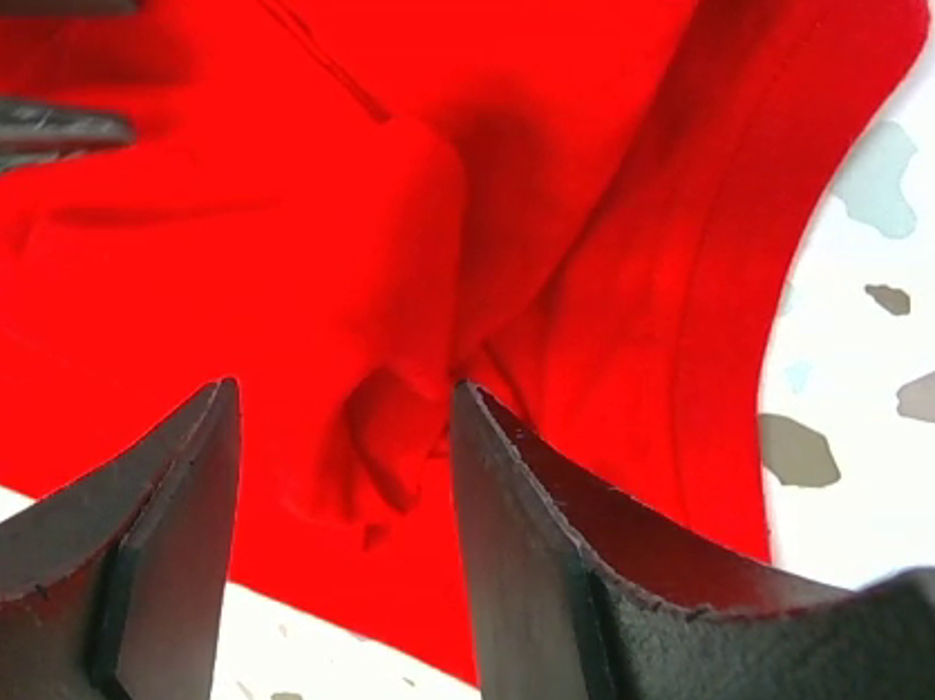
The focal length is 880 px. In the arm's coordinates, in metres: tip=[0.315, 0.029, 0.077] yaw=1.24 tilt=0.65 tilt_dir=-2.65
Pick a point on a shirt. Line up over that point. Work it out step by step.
Shirt: at (390, 303)
Going straight down, the gripper lands at: (411, 333)
Error right in the picture ~ -0.004 m
Error up in the picture ~ 0.007 m
Picture right, in the arm's axes = (cos(yaw), sin(yaw)) = (cos(1.24), sin(1.24)) = (0.325, 0.946)
Picture up, in the arm's axes = (-sin(yaw), cos(yaw)) = (-0.946, 0.325)
Move = error right * picture right + error up * picture up = -0.004 * (0.325, 0.946) + 0.007 * (-0.946, 0.325) = (-0.008, -0.002) m
Target = tip + move = (0.315, 0.029) + (-0.008, -0.002) = (0.307, 0.027) m
Length of the move = sqrt((-0.008)**2 + (-0.002)**2) = 0.008 m
Lined up already (within 0.02 m)? 0.008 < 0.02, so yes
